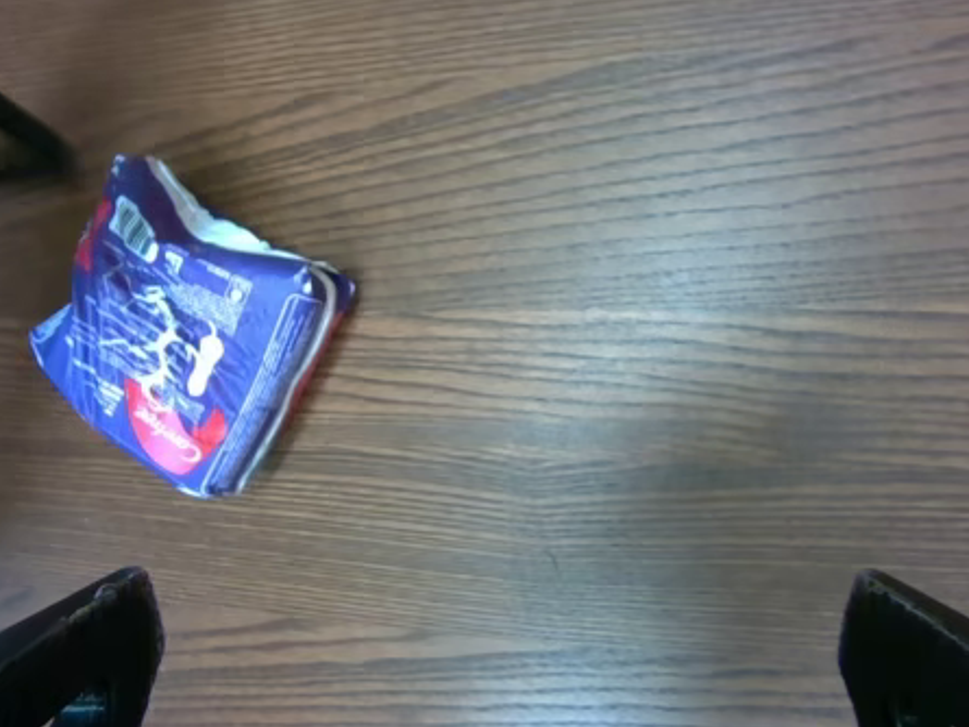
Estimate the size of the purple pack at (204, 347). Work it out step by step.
Actual span ≈ 12.8 cm
Endpoints: (74, 267), (293, 402)
Apparent span = √((293 - 74)² + (402 - 267)²) = 257 px
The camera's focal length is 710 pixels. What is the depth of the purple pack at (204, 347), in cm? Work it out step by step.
Distance = focal length · actual span / apparent span = 710 · 12.8 / 257 = 35.4 cm
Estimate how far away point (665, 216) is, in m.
0.336
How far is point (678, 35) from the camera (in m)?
0.335
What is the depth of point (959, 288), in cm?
30.5
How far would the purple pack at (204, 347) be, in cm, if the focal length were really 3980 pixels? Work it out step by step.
Distance = focal length · actual span / apparent span = 3980 · 12.8 / 257 = 198.2 cm
